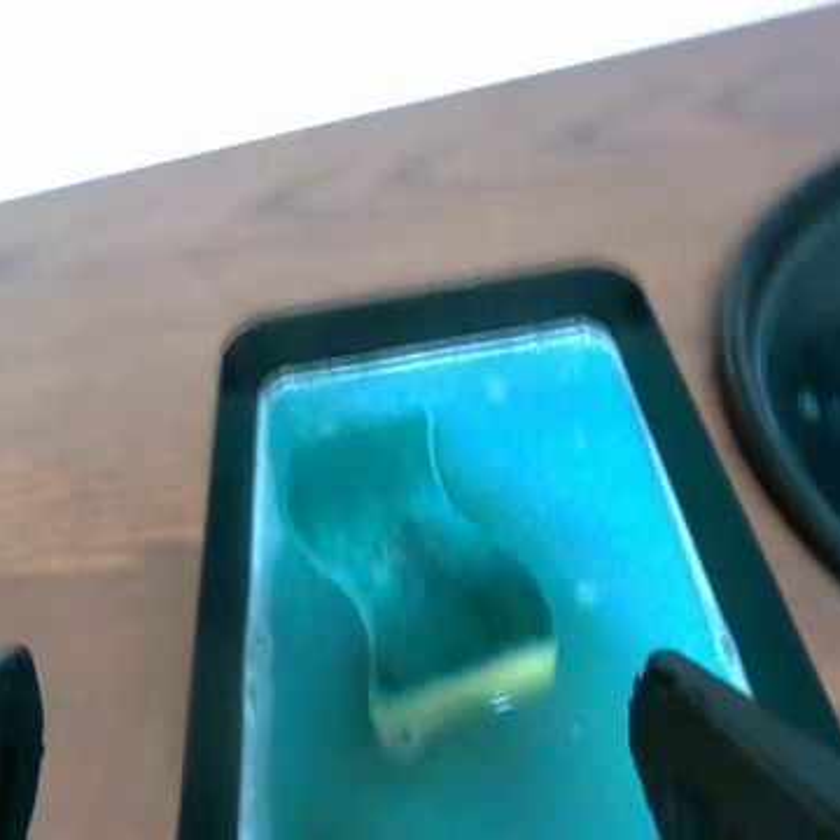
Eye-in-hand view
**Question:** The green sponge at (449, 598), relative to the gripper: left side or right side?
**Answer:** right

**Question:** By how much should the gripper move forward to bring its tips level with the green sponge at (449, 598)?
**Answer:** approx. 134 mm

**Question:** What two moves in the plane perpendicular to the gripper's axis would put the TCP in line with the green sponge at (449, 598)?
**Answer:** 38 mm to the right / 94 mm down

